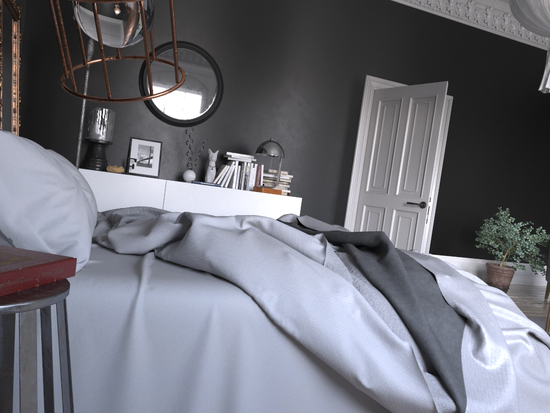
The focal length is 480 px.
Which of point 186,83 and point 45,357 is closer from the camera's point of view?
point 45,357

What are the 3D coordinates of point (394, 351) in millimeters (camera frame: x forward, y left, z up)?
(1697, -426, -482)

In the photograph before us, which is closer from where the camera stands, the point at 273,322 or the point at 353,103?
the point at 273,322

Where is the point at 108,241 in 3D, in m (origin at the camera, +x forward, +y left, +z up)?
(2.09, 0.73, -0.11)

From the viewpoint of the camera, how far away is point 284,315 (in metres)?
1.69

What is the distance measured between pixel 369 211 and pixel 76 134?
139 inches

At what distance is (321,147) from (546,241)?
10.6 ft

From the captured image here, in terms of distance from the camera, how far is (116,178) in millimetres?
4514

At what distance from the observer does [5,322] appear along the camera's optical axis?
121 cm

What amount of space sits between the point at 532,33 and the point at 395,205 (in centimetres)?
357

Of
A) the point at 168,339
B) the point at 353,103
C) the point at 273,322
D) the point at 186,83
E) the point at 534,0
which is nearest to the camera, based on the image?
the point at 168,339

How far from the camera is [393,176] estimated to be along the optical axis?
576 centimetres

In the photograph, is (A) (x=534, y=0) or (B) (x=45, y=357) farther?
(A) (x=534, y=0)

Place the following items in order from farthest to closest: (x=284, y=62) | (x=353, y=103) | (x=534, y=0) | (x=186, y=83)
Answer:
(x=353, y=103) → (x=284, y=62) → (x=186, y=83) → (x=534, y=0)

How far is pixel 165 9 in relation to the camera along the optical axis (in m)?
5.13

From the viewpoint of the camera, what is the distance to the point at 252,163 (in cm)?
565

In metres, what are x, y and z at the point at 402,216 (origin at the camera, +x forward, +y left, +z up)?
(5.63, -1.51, 0.00)

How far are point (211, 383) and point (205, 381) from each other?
3cm

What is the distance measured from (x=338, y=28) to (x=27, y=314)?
569 centimetres

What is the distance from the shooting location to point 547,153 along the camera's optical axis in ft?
24.0

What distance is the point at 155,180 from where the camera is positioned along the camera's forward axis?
464cm

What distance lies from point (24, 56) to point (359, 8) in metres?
3.87

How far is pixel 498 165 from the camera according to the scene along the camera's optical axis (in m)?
6.98
